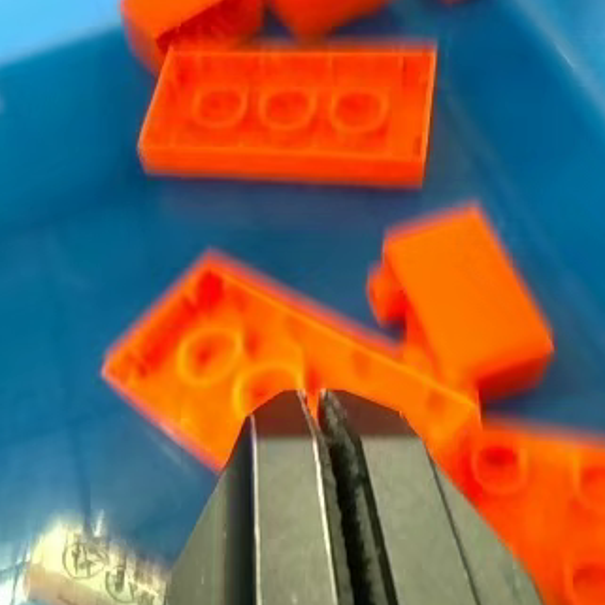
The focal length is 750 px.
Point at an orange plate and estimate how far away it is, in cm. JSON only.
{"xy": [242, 114], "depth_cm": 17.2}
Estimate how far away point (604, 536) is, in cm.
11.2
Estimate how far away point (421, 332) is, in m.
0.138
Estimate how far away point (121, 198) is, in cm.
18.2
